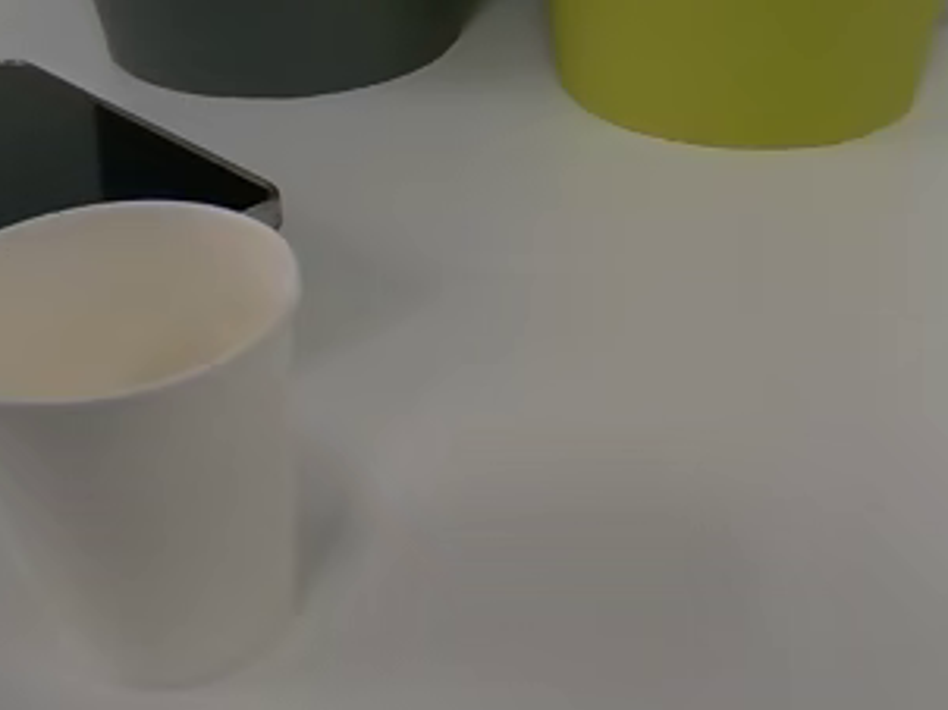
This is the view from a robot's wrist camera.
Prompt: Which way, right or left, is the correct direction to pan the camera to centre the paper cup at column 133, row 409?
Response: left

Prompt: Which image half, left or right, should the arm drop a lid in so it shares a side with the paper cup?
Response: left

